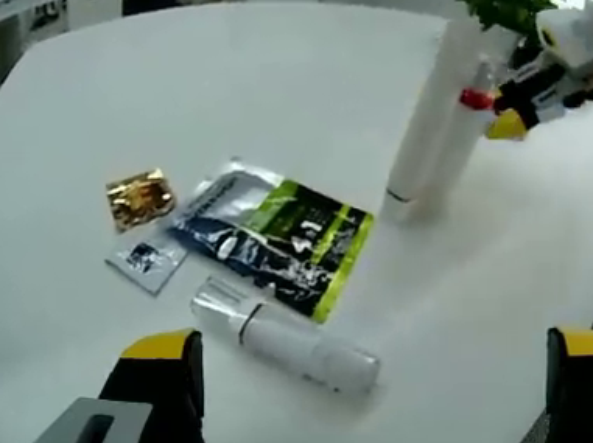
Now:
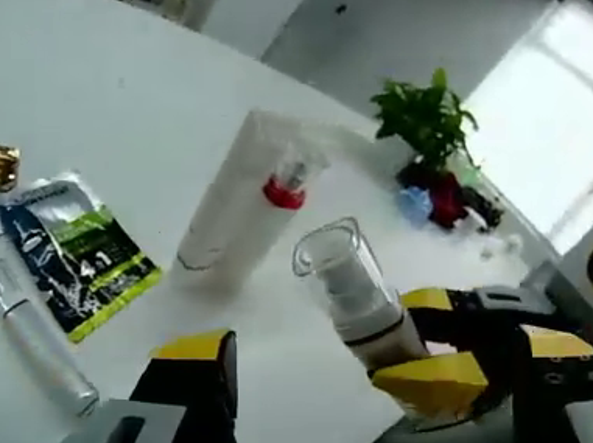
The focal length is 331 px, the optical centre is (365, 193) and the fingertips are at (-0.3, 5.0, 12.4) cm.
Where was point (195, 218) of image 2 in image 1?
[405, 146]
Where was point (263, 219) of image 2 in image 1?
[467, 126]
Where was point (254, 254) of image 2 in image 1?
[460, 163]
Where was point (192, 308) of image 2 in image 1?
[413, 237]
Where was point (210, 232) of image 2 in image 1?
[425, 154]
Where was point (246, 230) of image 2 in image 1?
[451, 142]
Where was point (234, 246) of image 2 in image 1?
[442, 161]
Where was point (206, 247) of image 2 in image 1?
[421, 171]
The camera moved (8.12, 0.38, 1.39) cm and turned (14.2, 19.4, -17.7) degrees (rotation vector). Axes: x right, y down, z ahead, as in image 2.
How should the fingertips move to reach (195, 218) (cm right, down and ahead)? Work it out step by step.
Same point in image 1: (405, 146)
Lens distortion: too large to triangulate
Depth ≈ 23.8 cm
Right of the camera ≈ -13.5 cm
Down from the camera ≈ 2.0 cm
Offset = (right, down, depth) − fingertips = (-13.5, 2.0, 23.8) − (-0.3, 5.0, 12.4) = (-13.2, -3.0, 11.4) cm
Between the fingers? no
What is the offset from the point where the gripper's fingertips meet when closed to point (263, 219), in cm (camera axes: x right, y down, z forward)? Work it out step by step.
Same point in image 1: (467, 126)
Lens distortion: too large to triangulate
Depth ≈ 26.9 cm
Right of the camera ≈ -8.5 cm
Down from the camera ≈ 2.3 cm
Offset = (right, down, depth) − fingertips = (-8.5, 2.3, 26.9) − (-0.3, 5.0, 12.4) = (-8.2, -2.7, 14.5) cm
Between the fingers? no
